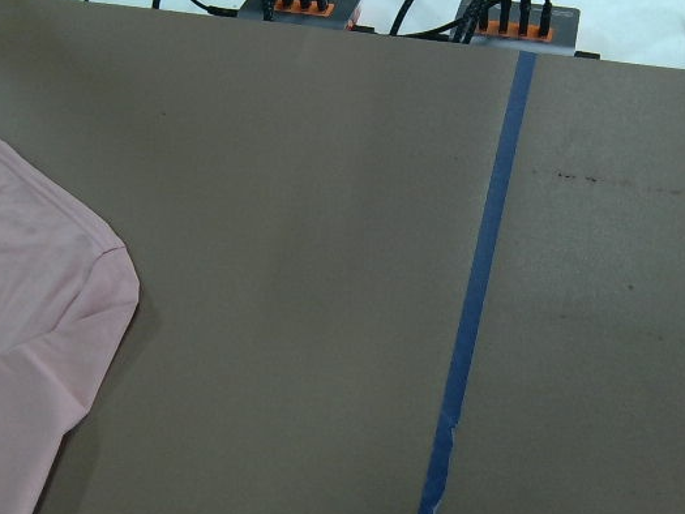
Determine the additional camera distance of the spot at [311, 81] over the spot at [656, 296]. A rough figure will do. Around 8 centimetres.
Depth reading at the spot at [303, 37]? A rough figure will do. Around 39 centimetres.
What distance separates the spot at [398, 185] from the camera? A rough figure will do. Around 35 centimetres.
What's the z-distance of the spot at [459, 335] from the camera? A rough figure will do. Around 31 centimetres.
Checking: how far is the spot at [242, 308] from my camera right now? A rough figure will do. Around 34 centimetres.
